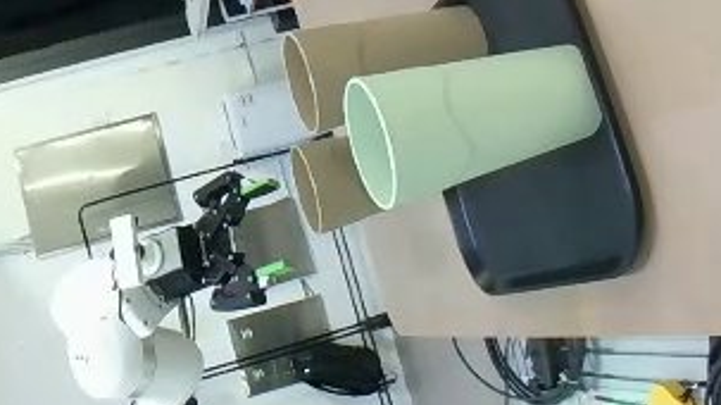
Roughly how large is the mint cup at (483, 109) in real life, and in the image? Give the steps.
Actual span ~ 16.6 cm
Endpoints: (354, 149), (588, 78)
Span in pixels = sqrt((588 - 354)**2 + (149 - 78)**2) = 245 px
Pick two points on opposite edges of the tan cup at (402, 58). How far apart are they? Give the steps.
Actual span ~ 16.6 cm
Endpoints: (292, 86), (483, 38)
Span in pixels = sqrt((483 - 292)**2 + (86 - 38)**2) = 197 px
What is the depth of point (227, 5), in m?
3.904
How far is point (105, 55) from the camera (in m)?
4.589
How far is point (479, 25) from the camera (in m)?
0.682
